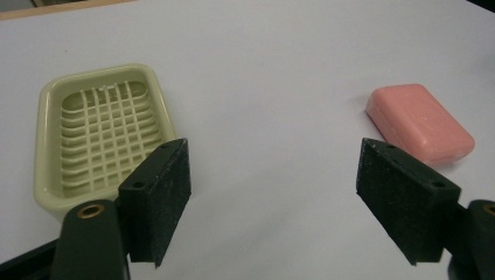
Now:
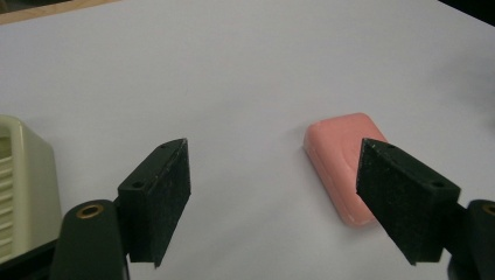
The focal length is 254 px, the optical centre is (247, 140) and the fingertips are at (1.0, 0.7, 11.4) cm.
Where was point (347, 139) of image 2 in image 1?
[408, 101]
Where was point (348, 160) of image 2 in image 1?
[411, 116]
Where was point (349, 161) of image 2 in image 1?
[412, 117]
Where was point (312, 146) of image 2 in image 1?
[376, 106]
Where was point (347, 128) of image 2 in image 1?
[407, 94]
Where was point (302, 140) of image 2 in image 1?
[366, 103]
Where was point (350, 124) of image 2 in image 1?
[409, 91]
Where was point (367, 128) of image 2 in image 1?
[423, 95]
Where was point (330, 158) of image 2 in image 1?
[395, 114]
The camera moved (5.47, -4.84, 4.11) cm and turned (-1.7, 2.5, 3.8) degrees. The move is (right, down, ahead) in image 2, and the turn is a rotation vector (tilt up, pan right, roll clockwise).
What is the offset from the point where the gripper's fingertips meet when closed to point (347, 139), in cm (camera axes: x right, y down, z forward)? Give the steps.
Match in image 1: (408, 101)
Lens distortion: small
With the camera's turn undone = (408, 101) rotated by (1.7, -2.5, -3.8) degrees = (391, 84)
Disparity in y = 84 - 139 = -55 px
Pixels from centre = 84 - 140 = -56 px
Depth = (focal length × move down - pixels from centre × move ahead) / disparity = (254 × (-4.84) - (-56) × 4.11) / (-55) = (-1229.36 - (-230.16)) / (-55) = -999.2 / (-55) = 18.2 cm
Right of the camera = (x - centre x) × depth / focal length = (347 - 247) × 18.2 / 254 = 7.2 cm
Down from the camera = (y - centre y) × depth / focal length = (139 - 140) × 18.2 / 254 = -0.1 cm
Offset = (right, down, depth) - fingertips = (7.2, -0.1, 18.2) - (1.0, 0.7, 11.4) = (6.2, -0.8, 6.8) cm
Between the fingers? no
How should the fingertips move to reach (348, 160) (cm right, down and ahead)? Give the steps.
Match in image 1: (411, 116)
Lens distortion: small
With the camera's turn undone = (411, 116) rotated by (1.7, -2.5, -3.8) degrees = (394, 99)
Disparity in y = 99 - 160 = -61 px
Pixels from centre = 99 - 140 = -41 px
Depth = (focal length × move down - pixels from centre × move ahead) / disparity = (254 × (-4.84) - (-41) × 4.11) / (-61) = (-1229.36 - (-168.51)) / (-61) = -1060.85 / (-61) = 17.4 cm
Right of the camera = (x - centre x) × depth / focal length = (348 - 247) × 17.4 / 254 = 6.9 cm
Down from the camera = (y - centre y) × depth / focal length = (160 - 140) × 17.4 / 254 = 1.4 cm
Offset = (right, down, depth) - fingertips = (6.9, 1.4, 17.4) - (1.0, 0.7, 11.4) = (5.9, 0.7, 6.0) cm
Between the fingers? no
